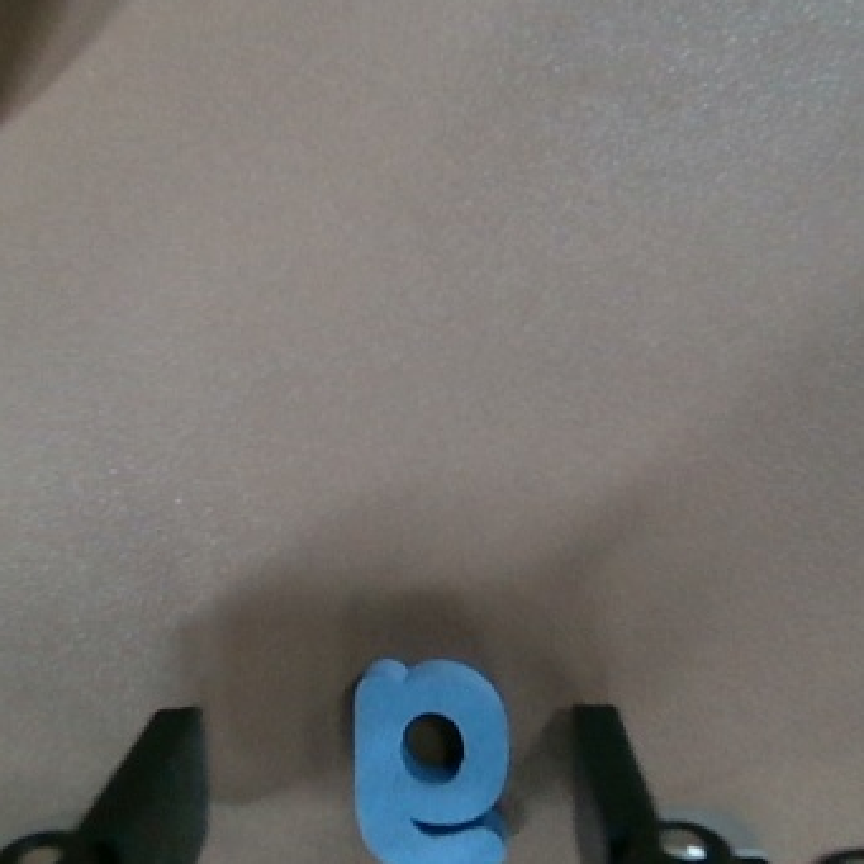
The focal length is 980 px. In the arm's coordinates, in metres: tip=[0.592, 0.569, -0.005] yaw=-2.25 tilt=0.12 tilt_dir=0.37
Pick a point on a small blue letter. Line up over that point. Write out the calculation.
Small blue letter: at (429, 824)
Spot straight below the gripper: (384, 748)
Gap right in the image: about 0.008 m
Gap up in the image: about -0.007 m
Image right, in the arm's axes = (cos(yaw), sin(yaw)) = (cos(-2.25), sin(-2.25)) = (-0.628, -0.778)
Image up, in the arm's axes = (-sin(yaw), cos(yaw)) = (0.778, -0.628)
Move = gap right * image right + gap up * image up = 0.008 * (-0.628, -0.778) + (-0.007) * (0.778, -0.628) = (-0.010, -0.002) m
Goal = tip + move = (0.592, 0.569) + (-0.010, -0.002) = (0.582, 0.567) m
Length of the move = sqrt((-0.010)^2 + (-0.002)^2) = 0.010 m
Lined up to begin with (within 0.02 m)? 0.010 < 0.02, so yes
